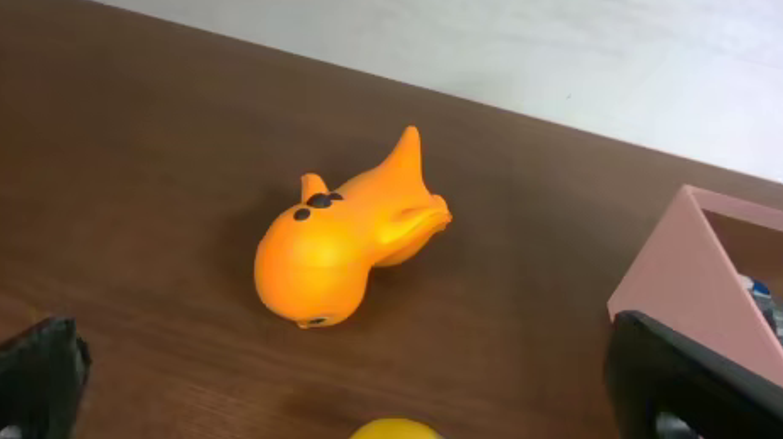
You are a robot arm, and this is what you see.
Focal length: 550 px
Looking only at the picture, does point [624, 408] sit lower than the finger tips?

yes

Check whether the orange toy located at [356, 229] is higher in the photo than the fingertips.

yes

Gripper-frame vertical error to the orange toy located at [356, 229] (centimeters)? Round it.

down: 10

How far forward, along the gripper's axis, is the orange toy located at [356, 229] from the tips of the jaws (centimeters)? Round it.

18

